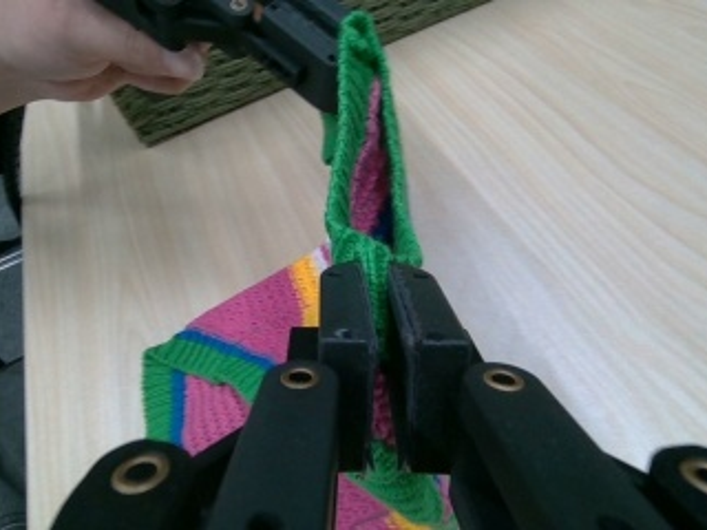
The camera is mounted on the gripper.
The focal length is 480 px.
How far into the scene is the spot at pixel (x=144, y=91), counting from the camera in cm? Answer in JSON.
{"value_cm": 34}
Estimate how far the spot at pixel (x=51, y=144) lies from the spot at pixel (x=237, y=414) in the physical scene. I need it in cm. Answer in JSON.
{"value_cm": 32}
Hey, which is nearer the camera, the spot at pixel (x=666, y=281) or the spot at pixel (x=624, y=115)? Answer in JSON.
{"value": "spot at pixel (x=666, y=281)"}
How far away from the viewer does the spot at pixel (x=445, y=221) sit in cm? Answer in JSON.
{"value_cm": 28}
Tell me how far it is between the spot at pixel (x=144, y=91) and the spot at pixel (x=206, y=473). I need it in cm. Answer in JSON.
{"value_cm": 35}
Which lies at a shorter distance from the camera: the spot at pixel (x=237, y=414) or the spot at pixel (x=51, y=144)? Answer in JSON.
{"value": "spot at pixel (x=237, y=414)"}
